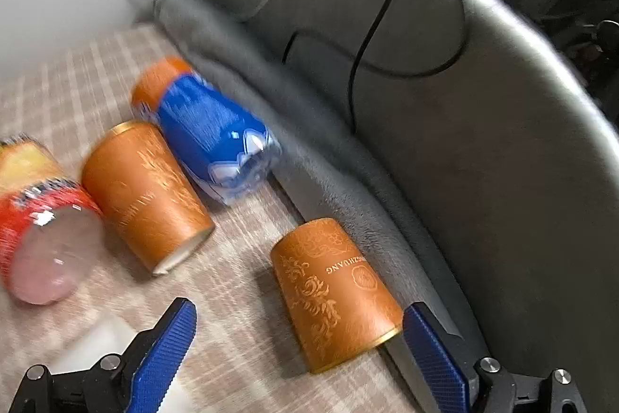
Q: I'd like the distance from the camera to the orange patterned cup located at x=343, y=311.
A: Approx. 153 mm
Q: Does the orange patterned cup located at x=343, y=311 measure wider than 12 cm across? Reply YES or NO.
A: NO
